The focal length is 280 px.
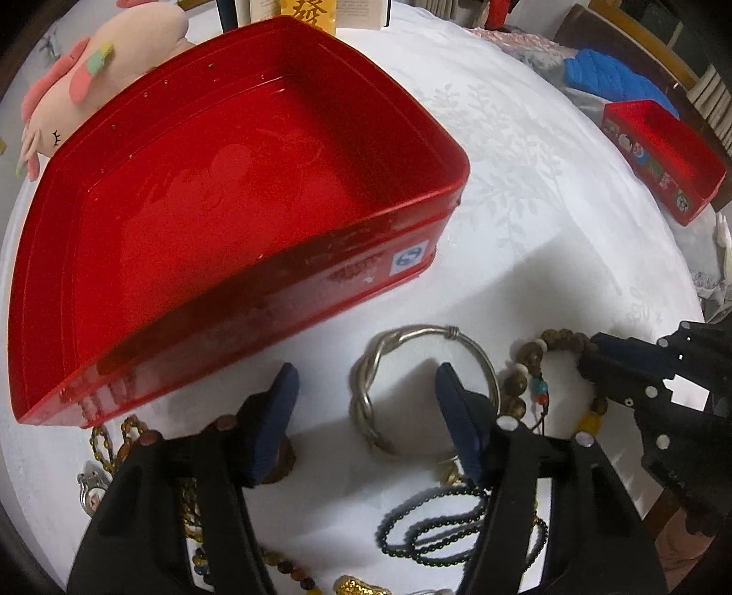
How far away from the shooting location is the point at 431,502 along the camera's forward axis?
10.1 centimetres

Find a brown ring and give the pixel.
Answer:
(284, 462)

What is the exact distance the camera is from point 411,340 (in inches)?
4.92

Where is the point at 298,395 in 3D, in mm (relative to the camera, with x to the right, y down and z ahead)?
(-30, 41, 117)

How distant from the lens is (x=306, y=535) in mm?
95

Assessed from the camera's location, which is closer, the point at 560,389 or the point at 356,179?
the point at 560,389

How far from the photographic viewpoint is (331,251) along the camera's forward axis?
74mm

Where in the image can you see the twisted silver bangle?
(366, 380)

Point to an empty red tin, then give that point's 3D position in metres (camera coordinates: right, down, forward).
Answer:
[238,197], at (-0.077, -0.062, 0.146)

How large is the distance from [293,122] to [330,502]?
23.1cm

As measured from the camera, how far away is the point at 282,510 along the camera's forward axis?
0.099 meters

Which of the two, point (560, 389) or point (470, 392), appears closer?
point (470, 392)

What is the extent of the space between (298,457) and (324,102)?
20.3cm

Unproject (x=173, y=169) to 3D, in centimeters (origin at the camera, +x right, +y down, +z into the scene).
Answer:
(-14.6, -9.9, 15.6)

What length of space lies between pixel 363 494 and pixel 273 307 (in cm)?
9.0

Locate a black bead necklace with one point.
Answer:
[435, 527]

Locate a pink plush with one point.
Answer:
(92,69)

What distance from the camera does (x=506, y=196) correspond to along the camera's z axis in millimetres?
152

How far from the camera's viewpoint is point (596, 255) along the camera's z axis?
14.3 cm

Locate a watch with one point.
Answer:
(89, 485)

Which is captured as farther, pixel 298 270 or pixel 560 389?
pixel 560 389

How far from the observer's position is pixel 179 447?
63mm

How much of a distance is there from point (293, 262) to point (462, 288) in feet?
0.299
